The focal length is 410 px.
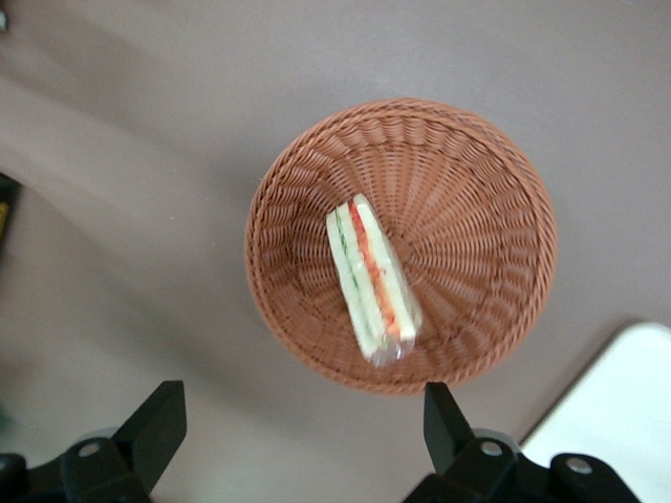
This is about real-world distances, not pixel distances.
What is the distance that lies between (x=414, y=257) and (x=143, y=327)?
337 mm

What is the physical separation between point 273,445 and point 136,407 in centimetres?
18.6

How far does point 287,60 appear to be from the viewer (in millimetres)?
396

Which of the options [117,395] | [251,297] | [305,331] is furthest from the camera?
[117,395]

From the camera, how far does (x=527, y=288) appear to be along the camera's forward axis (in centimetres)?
38.5

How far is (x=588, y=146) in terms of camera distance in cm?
39.2

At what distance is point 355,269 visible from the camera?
0.362 metres

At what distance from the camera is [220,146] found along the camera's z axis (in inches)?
16.75

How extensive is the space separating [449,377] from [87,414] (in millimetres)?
474

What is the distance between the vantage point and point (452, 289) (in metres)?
0.426

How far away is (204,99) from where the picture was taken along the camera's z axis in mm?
414

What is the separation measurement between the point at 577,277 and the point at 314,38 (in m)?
0.363

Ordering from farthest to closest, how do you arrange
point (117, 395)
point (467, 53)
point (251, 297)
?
1. point (117, 395)
2. point (251, 297)
3. point (467, 53)

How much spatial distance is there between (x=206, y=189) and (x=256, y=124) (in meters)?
0.089

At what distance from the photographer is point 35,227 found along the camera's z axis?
1.545ft

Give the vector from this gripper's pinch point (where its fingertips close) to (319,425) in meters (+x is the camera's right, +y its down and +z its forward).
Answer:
(-0.012, 0.161, 0.347)

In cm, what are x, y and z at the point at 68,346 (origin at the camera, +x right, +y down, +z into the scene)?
(-34.2, 11.4, 51.3)

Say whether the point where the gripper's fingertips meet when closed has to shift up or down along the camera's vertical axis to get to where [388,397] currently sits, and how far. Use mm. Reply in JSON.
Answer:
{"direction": "down", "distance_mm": 118}

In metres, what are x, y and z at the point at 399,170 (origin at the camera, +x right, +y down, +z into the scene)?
(0.061, -0.086, 0.401)

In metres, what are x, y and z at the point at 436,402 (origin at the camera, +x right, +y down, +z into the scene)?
(0.031, 0.046, 0.128)

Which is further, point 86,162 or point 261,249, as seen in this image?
point 86,162

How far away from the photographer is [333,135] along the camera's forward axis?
367mm

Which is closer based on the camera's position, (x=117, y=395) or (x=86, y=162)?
(x=86, y=162)

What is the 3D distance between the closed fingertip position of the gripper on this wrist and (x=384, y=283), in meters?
0.194

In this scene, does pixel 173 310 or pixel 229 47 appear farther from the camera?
pixel 173 310

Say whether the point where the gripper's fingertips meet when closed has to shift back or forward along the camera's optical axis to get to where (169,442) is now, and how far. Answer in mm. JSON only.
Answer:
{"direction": "back", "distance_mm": 29}

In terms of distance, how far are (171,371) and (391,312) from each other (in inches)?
12.70
